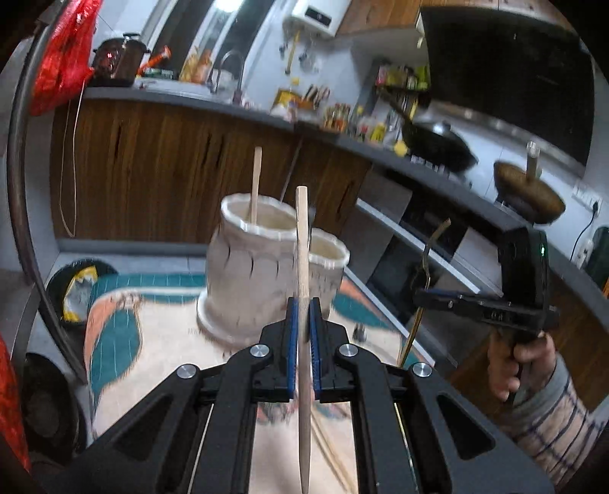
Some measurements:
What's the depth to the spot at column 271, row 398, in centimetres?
Depth: 6.8cm.
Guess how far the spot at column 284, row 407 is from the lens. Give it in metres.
Depth: 0.201m.
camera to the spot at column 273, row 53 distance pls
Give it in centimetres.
I'd say 114.9cm.
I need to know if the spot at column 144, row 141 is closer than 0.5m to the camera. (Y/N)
N
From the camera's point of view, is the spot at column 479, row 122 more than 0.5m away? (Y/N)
Y
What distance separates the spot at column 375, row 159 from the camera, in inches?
Around 26.6in.
